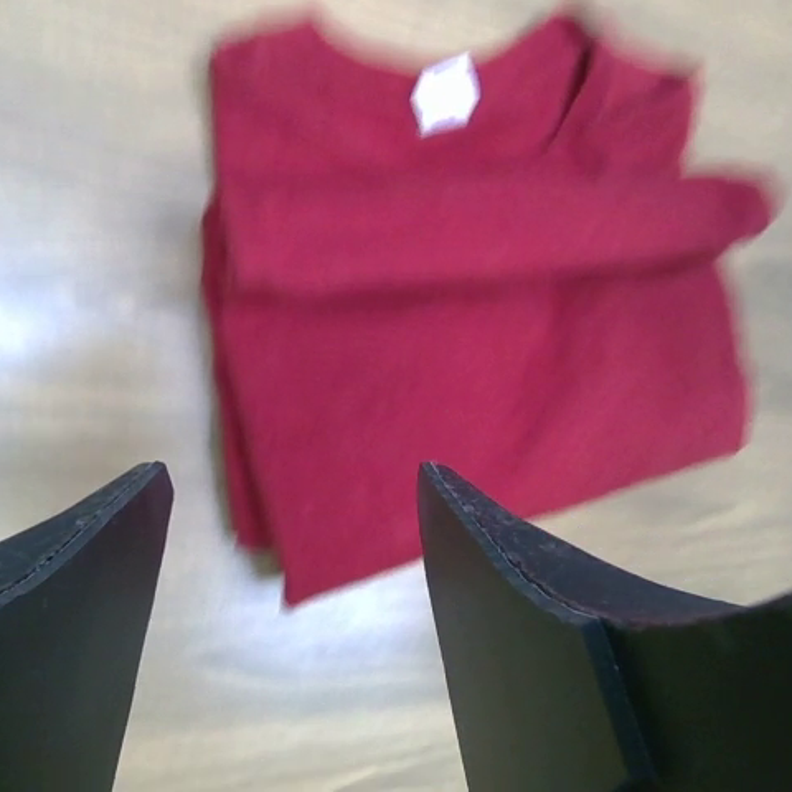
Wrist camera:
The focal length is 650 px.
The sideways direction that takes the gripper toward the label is right.
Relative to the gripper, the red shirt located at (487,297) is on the right.
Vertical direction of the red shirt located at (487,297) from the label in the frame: down
